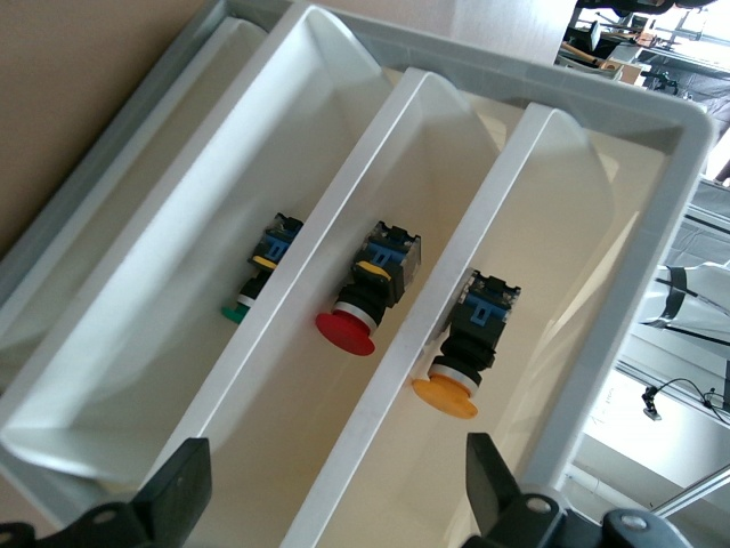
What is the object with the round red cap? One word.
Button

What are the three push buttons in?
A divided, light-coloured bin

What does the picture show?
A gripper is over a light-coloured bin with dividers, which holds three push-button switches with green, red and orange-yellow caps.

Tell me the distance from the viewpoint to the orange-capped push button at column 461, row 348. No need to be exact. Reply in plain English.
Estimated at 25 centimeters.

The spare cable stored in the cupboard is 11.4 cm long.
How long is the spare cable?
The spare cable is 11.4 cm long.

